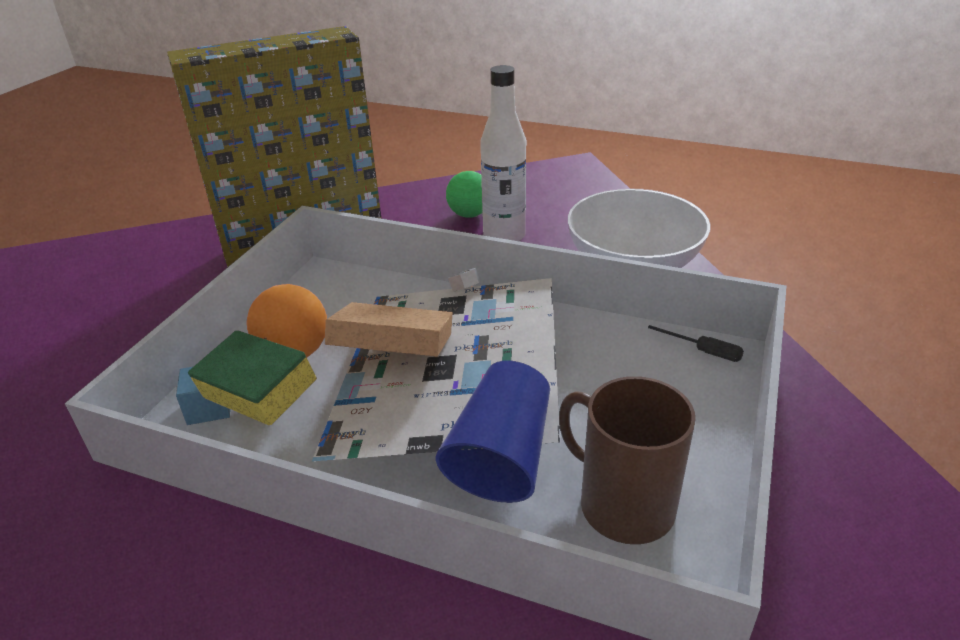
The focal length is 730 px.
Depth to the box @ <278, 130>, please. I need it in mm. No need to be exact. 896mm
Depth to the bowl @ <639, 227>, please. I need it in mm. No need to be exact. 1001mm
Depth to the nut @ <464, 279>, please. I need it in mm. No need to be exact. 834mm
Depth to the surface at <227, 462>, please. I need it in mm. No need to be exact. 617mm
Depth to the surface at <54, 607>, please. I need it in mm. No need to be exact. 579mm
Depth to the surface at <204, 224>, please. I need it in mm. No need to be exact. 1082mm
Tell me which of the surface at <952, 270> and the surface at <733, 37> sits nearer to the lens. The surface at <952, 270>
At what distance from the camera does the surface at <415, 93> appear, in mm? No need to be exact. 3459mm
